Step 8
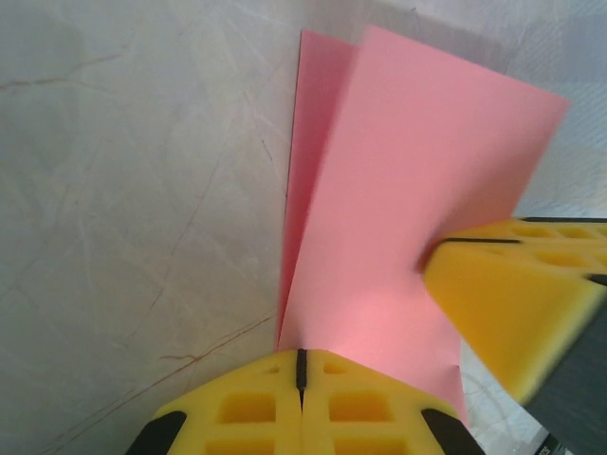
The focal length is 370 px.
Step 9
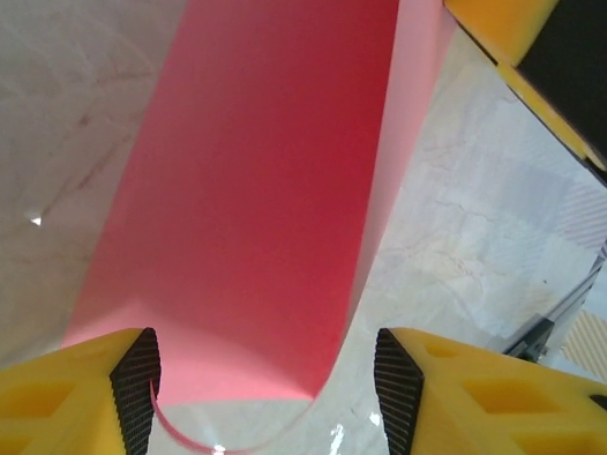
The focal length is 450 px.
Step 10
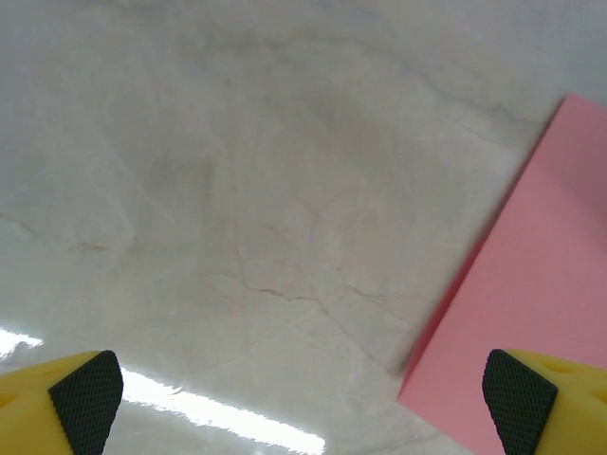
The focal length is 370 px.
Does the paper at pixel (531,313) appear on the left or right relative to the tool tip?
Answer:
Right.
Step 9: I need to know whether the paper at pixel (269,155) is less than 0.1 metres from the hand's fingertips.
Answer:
Yes.
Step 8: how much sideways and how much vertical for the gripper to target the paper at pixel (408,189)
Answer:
0.03 metres right, 0.04 metres up.
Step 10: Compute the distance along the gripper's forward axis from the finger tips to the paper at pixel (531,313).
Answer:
Roughly 0.10 metres.
